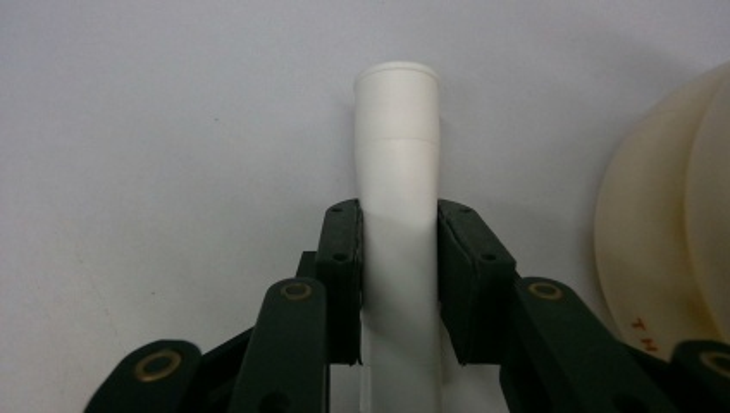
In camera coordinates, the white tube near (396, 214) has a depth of 3.2 inches.
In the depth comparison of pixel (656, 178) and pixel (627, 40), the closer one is pixel (656, 178).
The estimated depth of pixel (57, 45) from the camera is 5.4 inches.
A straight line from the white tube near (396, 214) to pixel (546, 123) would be 2.7 inches long.
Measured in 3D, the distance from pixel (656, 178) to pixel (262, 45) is 4.9 inches.
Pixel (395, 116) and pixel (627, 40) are 3.7 inches apart.
